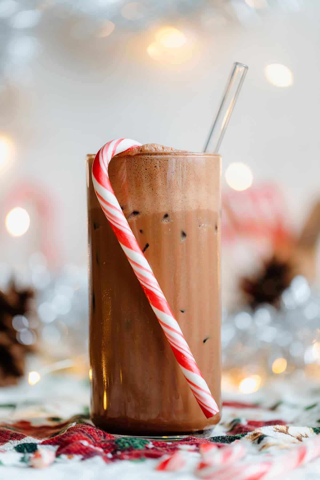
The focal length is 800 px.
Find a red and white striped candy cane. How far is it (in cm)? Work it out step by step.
Pixel: (148, 272)
Endpoints: (98, 151), (207, 416)
Apparent size = √((207 − 98)² + (416 − 151)²) = 287 px
Actual size ≈ 13.5 cm
Distance from the camera = focal length × actual size ÷ apparent size = 800 × 13.5 ÷ 287 = 37.6 cm
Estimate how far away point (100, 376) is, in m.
0.401
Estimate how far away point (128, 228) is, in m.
0.378
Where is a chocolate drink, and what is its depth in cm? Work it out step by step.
Pixel: (183, 279)
Endpoints: (144, 435), (163, 147)
Apparent size = √((163 − 144)² + (435 − 147)²) = 289 px
Actual size ≈ 14.0 cm
Distance from the camera = focal length × actual size ÷ apparent size = 800 × 14.0 ÷ 289 = 38.8 cm
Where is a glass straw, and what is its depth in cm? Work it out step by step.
Pixel: (225, 107)
Endpoints: (210, 151), (242, 64)
Apparent size = √((242 − 210)² + (151 − 64)²) = 93 px
Actual size ≈ 4.9 cm
Distance from the camera = focal length × actual size ÷ apparent size = 800 × 4.9 ÷ 93 = 42.2 cm
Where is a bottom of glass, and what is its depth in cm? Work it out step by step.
Pixel: (170, 436)
Endpoints: (108, 432), (212, 434)
Apparent size = √((212 − 108)² + (434 − 432)²) = 104 px
Actual size ≈ 5.0 cm
Distance from the camera = focal length × actual size ÷ apparent size = 800 × 5.0 ÷ 104 = 38.5 cm
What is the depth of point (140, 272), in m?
0.376
